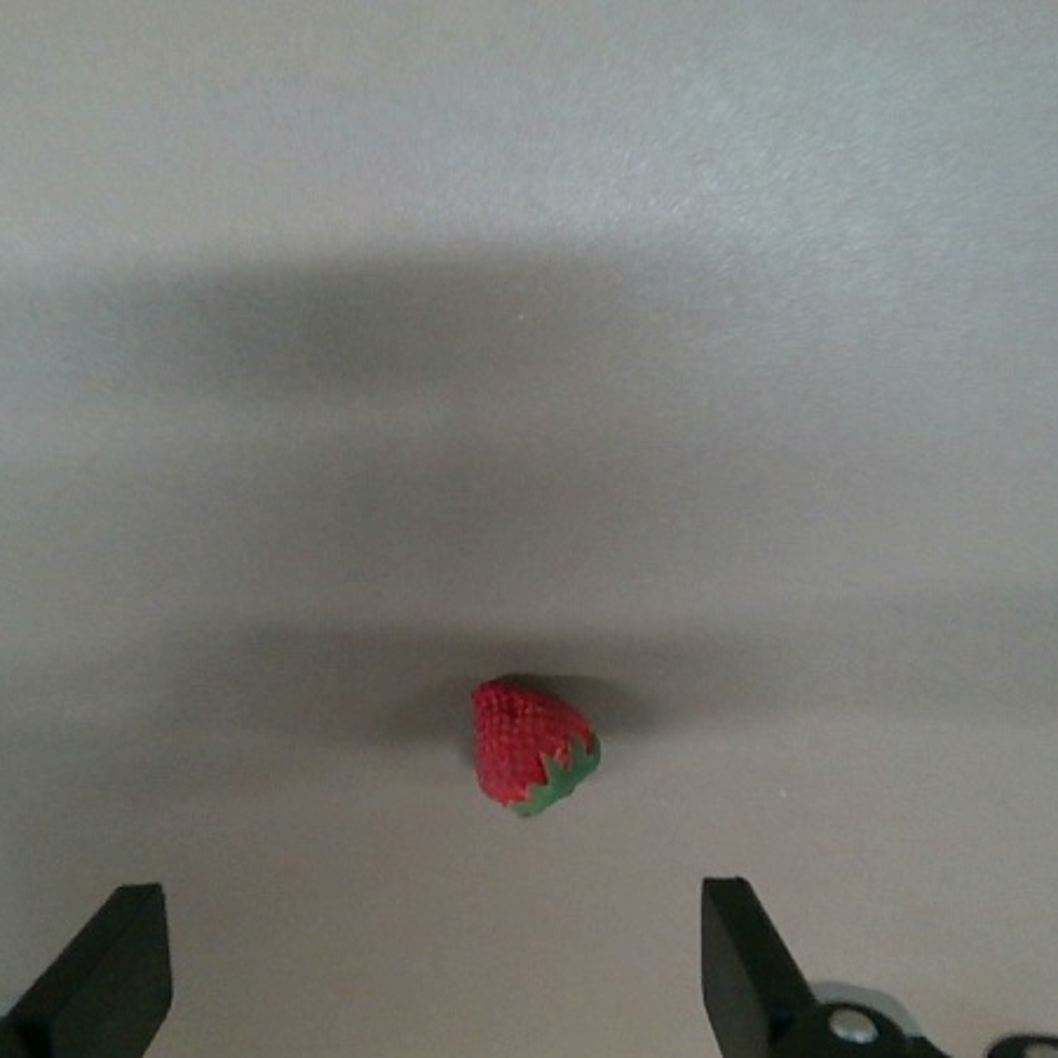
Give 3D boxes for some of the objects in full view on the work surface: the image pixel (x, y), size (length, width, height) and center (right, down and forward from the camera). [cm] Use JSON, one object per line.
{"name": "red strawberry", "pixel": [533, 749], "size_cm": [3.6, 3.0, 1.8], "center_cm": [0.1, 6.0, 25.2]}

